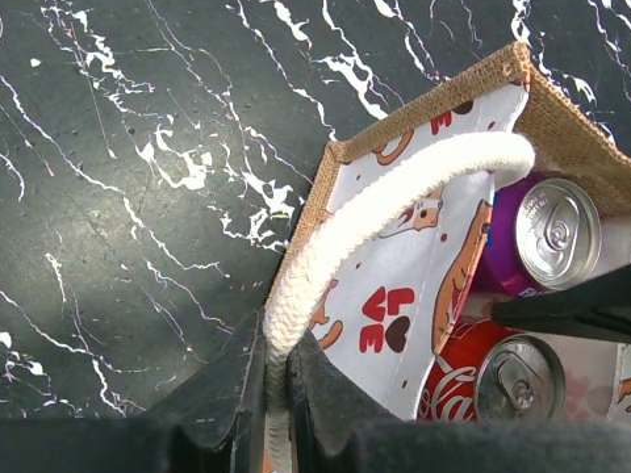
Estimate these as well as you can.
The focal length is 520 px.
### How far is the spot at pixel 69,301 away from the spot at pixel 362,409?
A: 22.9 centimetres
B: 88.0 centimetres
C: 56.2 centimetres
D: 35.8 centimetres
A: 22.9 centimetres

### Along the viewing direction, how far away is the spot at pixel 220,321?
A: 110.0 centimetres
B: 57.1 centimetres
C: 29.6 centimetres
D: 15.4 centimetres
C: 29.6 centimetres

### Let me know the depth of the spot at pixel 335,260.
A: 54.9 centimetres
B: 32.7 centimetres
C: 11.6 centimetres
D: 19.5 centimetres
C: 11.6 centimetres

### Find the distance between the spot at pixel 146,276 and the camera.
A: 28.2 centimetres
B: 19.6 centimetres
A: 28.2 centimetres

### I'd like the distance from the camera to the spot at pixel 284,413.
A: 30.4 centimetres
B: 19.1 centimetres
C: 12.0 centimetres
C: 12.0 centimetres

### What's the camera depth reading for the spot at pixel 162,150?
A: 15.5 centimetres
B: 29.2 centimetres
B: 29.2 centimetres

